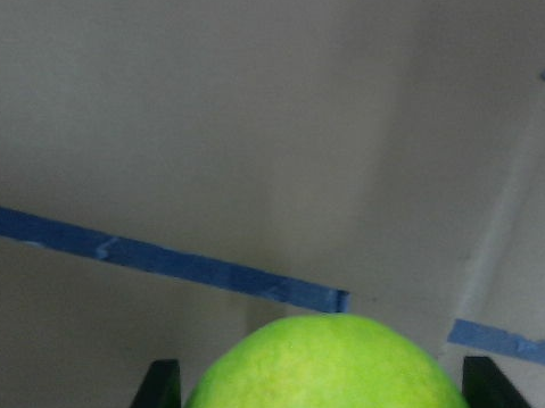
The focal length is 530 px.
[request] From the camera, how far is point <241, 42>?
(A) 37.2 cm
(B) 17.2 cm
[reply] B
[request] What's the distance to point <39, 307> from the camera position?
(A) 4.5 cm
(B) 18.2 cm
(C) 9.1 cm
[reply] B
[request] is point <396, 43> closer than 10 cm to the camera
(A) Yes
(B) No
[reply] B
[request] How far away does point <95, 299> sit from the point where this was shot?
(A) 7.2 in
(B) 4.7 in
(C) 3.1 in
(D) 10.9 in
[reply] A
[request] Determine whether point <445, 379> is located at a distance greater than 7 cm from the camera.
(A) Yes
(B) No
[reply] A
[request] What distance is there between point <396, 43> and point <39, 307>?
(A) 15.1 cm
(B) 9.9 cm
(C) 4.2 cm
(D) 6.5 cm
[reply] A
